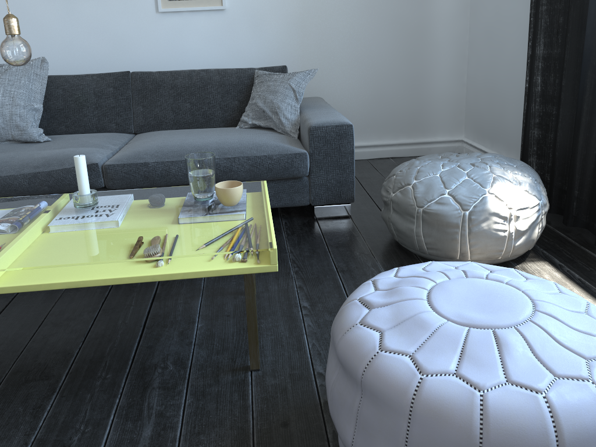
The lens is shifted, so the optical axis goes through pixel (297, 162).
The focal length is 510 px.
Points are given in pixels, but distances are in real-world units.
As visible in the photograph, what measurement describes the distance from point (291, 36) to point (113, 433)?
2.70 meters

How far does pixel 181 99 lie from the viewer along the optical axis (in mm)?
3050

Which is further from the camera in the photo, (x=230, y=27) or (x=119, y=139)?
(x=230, y=27)

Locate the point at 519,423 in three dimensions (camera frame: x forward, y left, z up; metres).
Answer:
(0.79, -0.34, -0.40)

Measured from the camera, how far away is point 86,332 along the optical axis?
1.66 meters

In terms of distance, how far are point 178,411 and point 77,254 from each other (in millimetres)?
9400

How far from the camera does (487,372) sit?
86 cm

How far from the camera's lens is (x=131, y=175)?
2.36 m

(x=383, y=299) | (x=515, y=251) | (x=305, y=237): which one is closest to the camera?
(x=383, y=299)

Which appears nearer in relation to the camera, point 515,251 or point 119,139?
point 515,251

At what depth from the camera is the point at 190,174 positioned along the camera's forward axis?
1.62 m

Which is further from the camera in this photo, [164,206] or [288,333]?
[164,206]

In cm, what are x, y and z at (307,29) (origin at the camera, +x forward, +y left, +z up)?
(345, -6, 89)

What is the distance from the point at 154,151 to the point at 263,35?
133 cm

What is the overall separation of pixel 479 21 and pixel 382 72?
0.71m

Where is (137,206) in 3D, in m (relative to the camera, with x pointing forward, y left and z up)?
(10.61, 3.32, -0.92)

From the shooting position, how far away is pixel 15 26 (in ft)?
4.37

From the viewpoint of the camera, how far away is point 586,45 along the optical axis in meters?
2.10

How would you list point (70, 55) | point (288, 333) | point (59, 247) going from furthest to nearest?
point (59, 247) > point (70, 55) > point (288, 333)

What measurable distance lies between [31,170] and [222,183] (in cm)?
121

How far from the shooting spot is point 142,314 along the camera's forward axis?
1756 mm

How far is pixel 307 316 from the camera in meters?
1.70

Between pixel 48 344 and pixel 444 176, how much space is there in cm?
151
